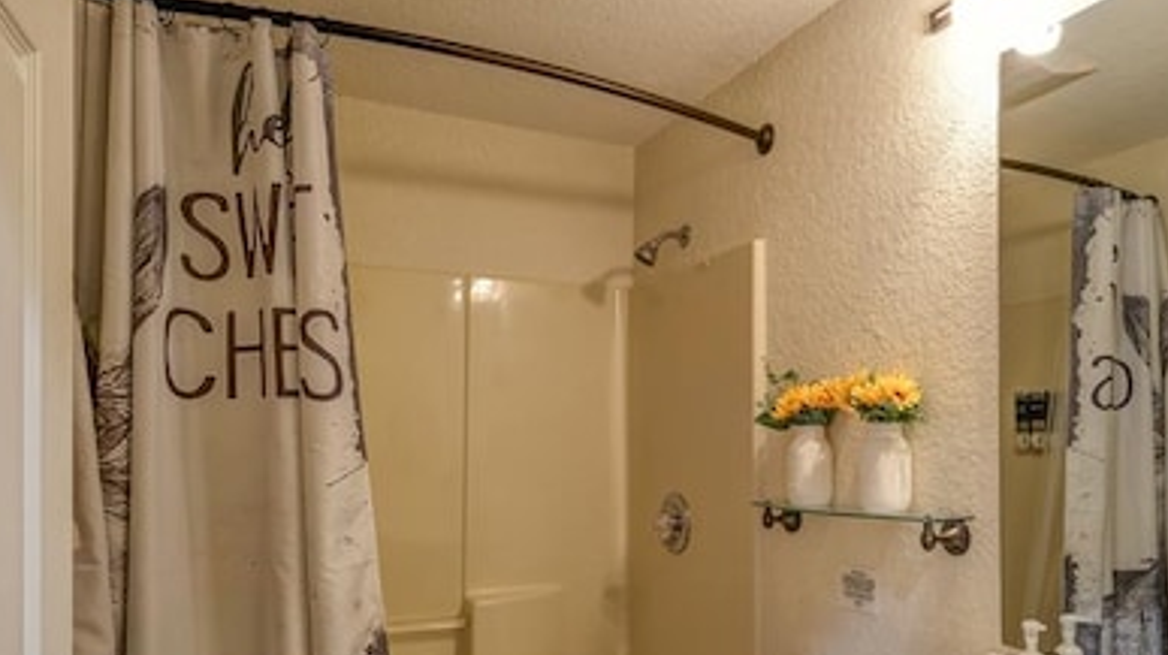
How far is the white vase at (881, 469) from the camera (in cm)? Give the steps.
Edges: (885, 422), (885, 515)
Actual span ≈ 18.6 cm
Span in the image = 515 - 422 = 93 px
Focal length ≈ 810 px
Distance from the camera = focal length × actual span / span in the image = 810 × 18.6 / 93 = 162.0 cm
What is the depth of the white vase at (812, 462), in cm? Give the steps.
Edges: (809, 424), (809, 510)
Actual span ≈ 18.8 cm
Span in the image = 510 - 424 = 86 px
Distance from the camera = focal length × actual span / span in the image = 810 × 18.8 / 86 = 177.1 cm
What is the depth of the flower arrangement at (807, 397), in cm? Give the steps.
Edges: (759, 401), (847, 401)
Actual span ≈ 19.5 cm
Span in the image = 847 - 759 = 88 px
Distance from the camera = focal length × actual span / span in the image = 810 × 19.5 / 88 = 179.5 cm
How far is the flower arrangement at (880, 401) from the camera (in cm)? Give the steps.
Edges: (846, 397), (923, 397)
Actual span ≈ 15.3 cm
Span in the image = 923 - 846 = 77 px
Distance from the camera = focal length × actual span / span in the image = 810 × 15.3 / 77 = 160.9 cm
